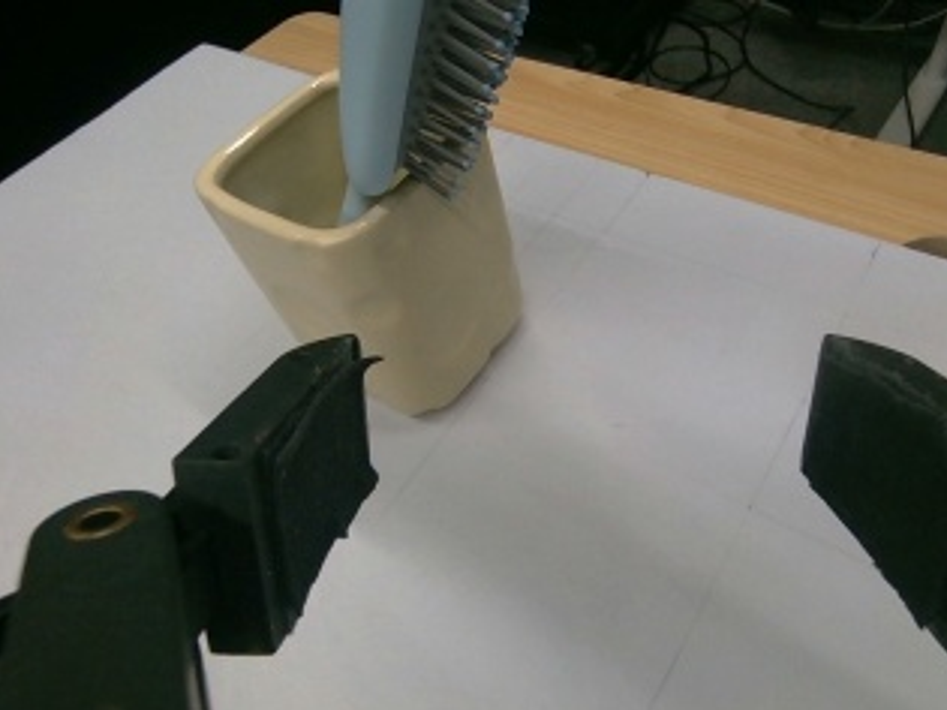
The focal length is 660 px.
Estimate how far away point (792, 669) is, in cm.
20.5
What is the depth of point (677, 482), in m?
0.247
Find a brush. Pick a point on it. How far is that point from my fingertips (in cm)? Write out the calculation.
Where the fingertips would meet: pixel (585, 398), depth ≈ 11.2 cm
Brush: pixel (425, 49), depth ≈ 15.7 cm
Ahead = object depth − fingertip depth = 15.7 − 11.2 = 4.5 cm
Right of the fingertips ≈ -3.5 cm
Down from the fingertips ≈ -8.2 cm
Distance = √(ahead² + right² + down²) = √(4.5² + (-3.5)² + (-8.2)²) = 10.0 cm
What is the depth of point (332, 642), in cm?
23.0
